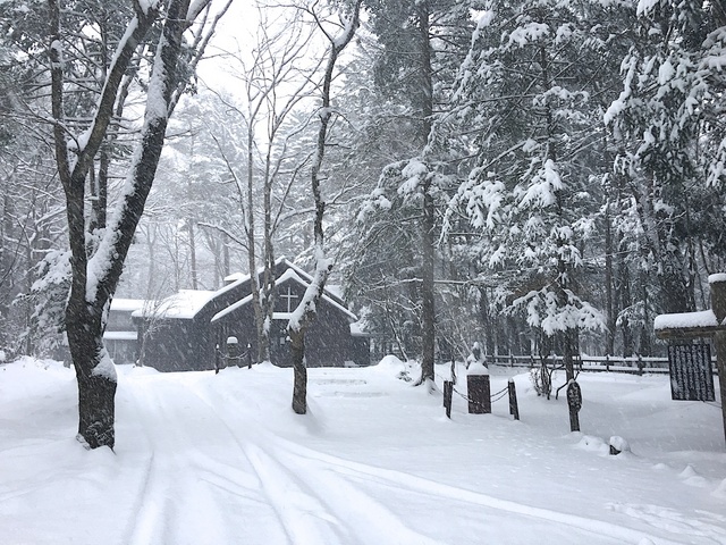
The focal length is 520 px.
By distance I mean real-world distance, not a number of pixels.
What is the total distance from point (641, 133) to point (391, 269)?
1498 centimetres

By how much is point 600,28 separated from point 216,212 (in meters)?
33.0

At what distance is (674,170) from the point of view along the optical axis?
8.37m

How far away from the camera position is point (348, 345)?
35719 mm

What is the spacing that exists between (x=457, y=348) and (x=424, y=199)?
35.4 ft

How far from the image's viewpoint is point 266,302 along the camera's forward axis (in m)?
26.2

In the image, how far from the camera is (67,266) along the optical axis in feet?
40.7

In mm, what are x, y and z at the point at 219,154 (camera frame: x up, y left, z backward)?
(9623, 11762, -42438)

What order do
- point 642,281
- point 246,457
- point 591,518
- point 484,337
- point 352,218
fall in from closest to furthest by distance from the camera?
1. point 591,518
2. point 246,457
3. point 352,218
4. point 642,281
5. point 484,337

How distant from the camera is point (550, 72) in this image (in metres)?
13.2

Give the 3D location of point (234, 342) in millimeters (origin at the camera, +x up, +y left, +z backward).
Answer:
(-2941, 5428, -21828)

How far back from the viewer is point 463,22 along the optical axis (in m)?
16.9

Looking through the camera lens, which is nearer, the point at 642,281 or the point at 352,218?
the point at 352,218

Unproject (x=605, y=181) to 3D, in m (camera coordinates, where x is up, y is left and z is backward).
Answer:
(3.03, -8.05, -17.20)

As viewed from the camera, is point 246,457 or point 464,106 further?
point 464,106

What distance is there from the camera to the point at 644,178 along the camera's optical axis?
14.3 m

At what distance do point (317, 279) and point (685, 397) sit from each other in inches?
394

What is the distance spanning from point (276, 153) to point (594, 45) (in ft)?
112

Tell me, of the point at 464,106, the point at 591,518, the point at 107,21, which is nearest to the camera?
the point at 591,518

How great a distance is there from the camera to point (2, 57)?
12.7m

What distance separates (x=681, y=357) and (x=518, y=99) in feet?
25.3

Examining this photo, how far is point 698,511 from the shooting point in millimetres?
5461

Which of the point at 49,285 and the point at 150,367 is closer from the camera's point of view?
the point at 49,285
